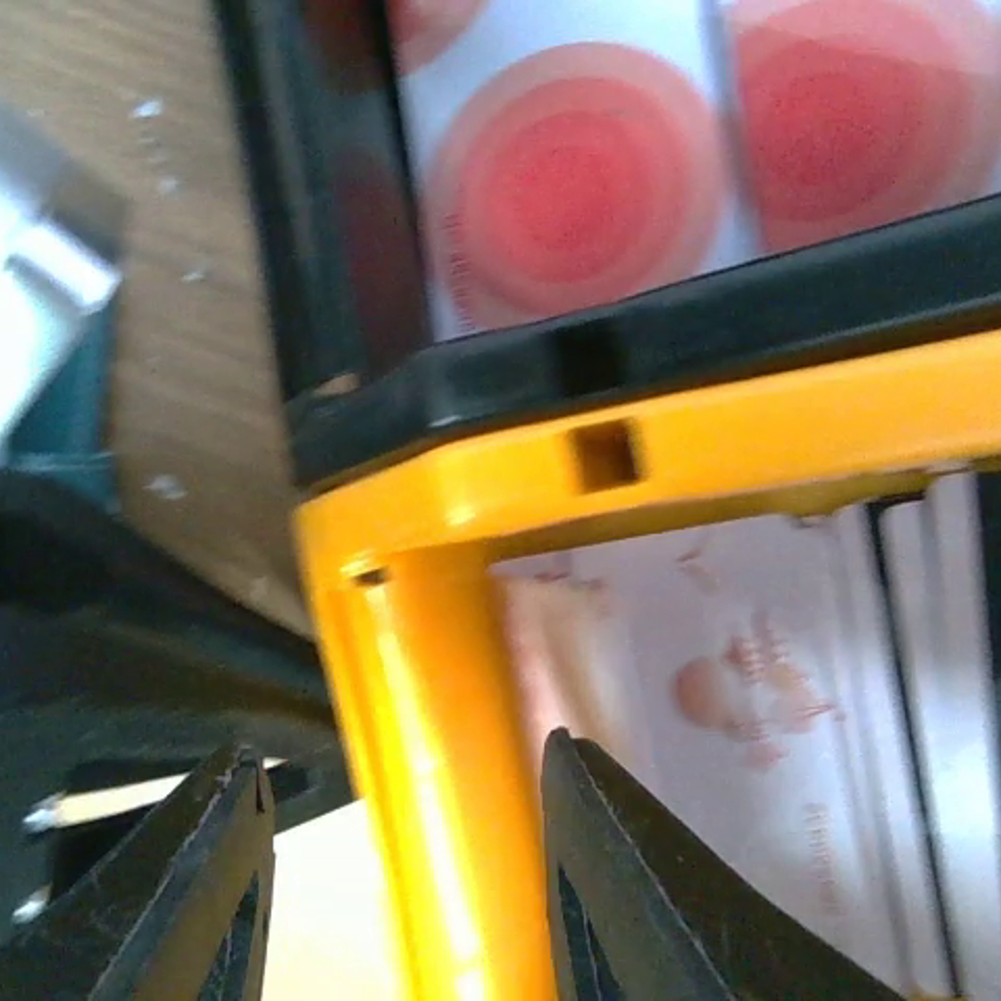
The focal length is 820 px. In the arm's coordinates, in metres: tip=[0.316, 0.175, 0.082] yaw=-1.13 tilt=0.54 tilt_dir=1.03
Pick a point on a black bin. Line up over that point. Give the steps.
Black bin: pixel (307, 251)
Where the gripper would land: (487, 697)
Gap right in the image ~ -0.024 m
Gap up in the image ~ 0.072 m
Image right, in the arm's axes = (cos(yaw), sin(yaw)) = (cos(-1.13), sin(-1.13)) = (0.427, -0.904)
Image up, in the arm's axes = (-sin(yaw), cos(yaw)) = (0.904, 0.427)
Move = gap right * image right + gap up * image up = -0.024 * (0.427, -0.904) + 0.072 * (0.904, 0.427) = (0.055, 0.052) m
Goal = tip + move = (0.316, 0.175) + (0.055, 0.052) = (0.371, 0.227) m
Length of the move = sqrt(0.055**2 + 0.052**2) = 0.076 m
Lined up before the move (within 0.02 m)? 0.076 >= 0.02, so no
